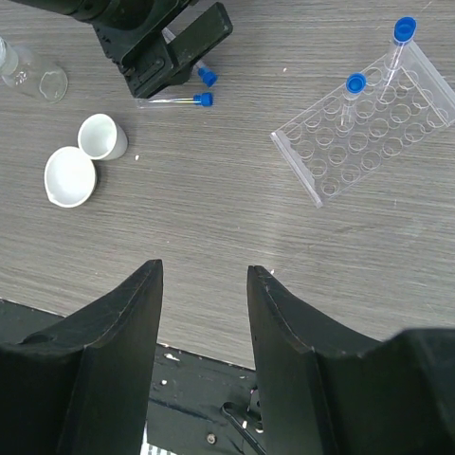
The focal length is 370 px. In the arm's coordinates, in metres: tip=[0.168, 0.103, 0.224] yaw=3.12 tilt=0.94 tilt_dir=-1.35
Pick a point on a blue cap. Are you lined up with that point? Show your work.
Blue cap: at (203, 100)
Where the gripper would land if lowered straight down: (276, 251)
Offset right in the image ≈ -0.070 m
Offset up in the image ≈ 0.149 m
Image right, in the arm's axes = (cos(yaw), sin(yaw)) = (cos(3.12), sin(3.12)) = (-1.000, 0.022)
Image up, in the arm's axes = (-sin(yaw), cos(yaw)) = (-0.022, -1.000)
Move = offset right * image right + offset up * image up = -0.070 * (-1.000, 0.022) + 0.149 * (-0.022, -1.000) = (0.067, -0.151) m
Goal = tip + move = (0.168, 0.103) + (0.067, -0.151) = (0.235, -0.048) m
Distance to move = sqrt(0.067^2 + (-0.151)^2) = 0.165 m
Lined up (within 0.02 m)? 0.165 >= 0.02, so no
